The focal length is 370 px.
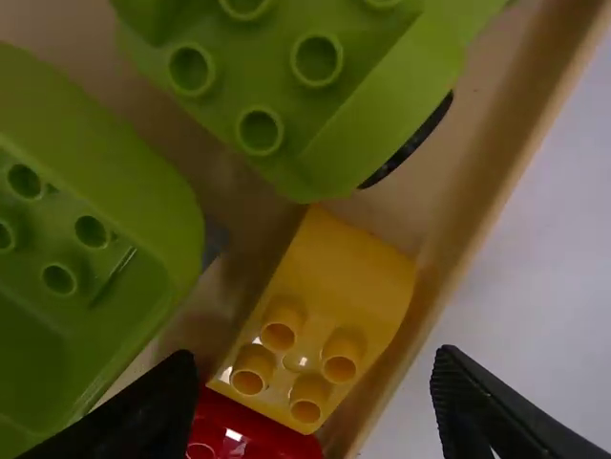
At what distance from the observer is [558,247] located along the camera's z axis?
97 millimetres

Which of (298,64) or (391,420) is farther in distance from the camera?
(391,420)

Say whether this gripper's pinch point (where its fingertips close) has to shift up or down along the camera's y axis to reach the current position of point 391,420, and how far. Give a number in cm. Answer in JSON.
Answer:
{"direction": "down", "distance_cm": 2.8}

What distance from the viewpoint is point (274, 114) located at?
0.228ft

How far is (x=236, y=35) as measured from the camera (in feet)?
0.223

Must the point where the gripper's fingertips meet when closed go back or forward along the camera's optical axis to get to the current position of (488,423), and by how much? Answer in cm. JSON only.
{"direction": "back", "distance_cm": 2.8}

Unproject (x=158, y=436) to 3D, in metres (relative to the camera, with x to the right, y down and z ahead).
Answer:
(-0.032, 0.042, 0.077)

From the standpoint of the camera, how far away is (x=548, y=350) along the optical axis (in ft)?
0.355

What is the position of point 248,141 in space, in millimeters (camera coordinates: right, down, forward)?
(-13, -18, 73)

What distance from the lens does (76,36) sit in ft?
0.293

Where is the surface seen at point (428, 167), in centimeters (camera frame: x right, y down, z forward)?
(2.8, -1.6, 9.2)

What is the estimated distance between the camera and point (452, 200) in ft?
0.305

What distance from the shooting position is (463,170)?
9.1 centimetres

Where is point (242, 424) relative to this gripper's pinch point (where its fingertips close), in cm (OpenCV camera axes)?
(-2.0, 1.7, 0.5)

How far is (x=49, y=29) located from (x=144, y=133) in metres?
0.032

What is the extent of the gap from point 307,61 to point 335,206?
3.9 cm

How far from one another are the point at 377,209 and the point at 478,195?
0.024m

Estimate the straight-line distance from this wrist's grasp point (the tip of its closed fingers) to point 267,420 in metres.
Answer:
0.024

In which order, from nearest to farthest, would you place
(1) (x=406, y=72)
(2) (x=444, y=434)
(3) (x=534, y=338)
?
(1) (x=406, y=72) → (2) (x=444, y=434) → (3) (x=534, y=338)

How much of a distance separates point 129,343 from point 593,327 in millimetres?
120

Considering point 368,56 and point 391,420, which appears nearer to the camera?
point 368,56

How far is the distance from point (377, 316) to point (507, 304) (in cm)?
4.4

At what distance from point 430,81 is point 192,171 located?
0.204ft

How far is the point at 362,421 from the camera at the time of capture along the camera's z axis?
108 millimetres

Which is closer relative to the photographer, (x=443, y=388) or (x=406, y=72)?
(x=406, y=72)

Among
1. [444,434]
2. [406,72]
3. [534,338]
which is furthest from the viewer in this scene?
[534,338]

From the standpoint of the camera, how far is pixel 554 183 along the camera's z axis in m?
0.092
